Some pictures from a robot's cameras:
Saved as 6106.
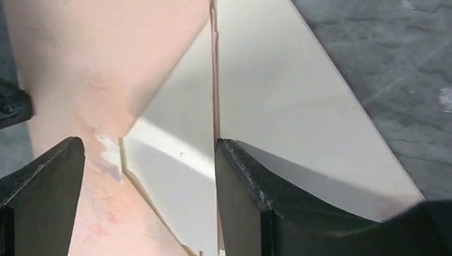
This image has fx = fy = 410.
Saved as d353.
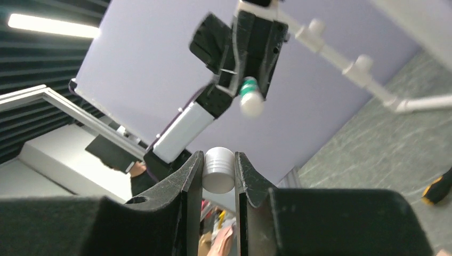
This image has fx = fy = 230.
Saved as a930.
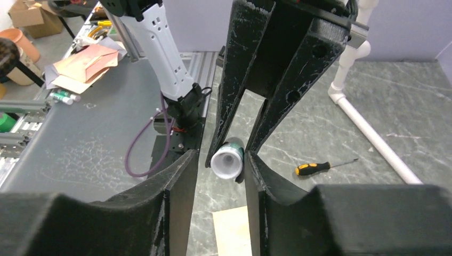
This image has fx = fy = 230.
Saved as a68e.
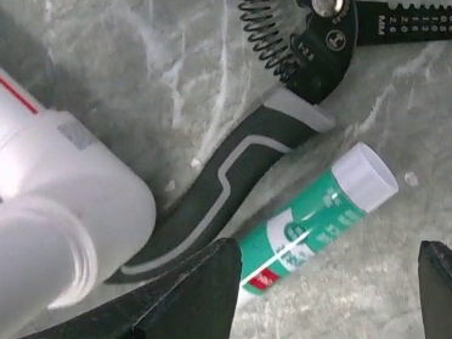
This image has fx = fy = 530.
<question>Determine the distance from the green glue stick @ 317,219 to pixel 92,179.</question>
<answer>Roughly 69 mm in a straight line.</answer>
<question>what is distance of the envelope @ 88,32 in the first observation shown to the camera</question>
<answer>It's roughly 160 mm from the lens.</answer>
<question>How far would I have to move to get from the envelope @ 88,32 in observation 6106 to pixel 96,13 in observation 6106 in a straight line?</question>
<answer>Approximately 10 mm.</answer>
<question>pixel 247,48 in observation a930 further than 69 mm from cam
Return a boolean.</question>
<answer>True</answer>
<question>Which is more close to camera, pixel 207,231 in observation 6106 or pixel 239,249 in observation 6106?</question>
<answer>Pixel 239,249 in observation 6106 sits closer.</answer>
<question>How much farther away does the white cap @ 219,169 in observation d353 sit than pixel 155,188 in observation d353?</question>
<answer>Roughly 45 mm farther from the camera.</answer>
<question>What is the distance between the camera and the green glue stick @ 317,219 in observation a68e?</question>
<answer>That's 163 mm.</answer>
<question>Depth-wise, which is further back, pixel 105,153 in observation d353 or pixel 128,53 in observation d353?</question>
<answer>Pixel 105,153 in observation d353 is farther.</answer>
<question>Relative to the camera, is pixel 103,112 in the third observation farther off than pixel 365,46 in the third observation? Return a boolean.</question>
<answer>True</answer>
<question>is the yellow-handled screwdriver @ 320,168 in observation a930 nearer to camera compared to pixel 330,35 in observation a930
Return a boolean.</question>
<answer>False</answer>
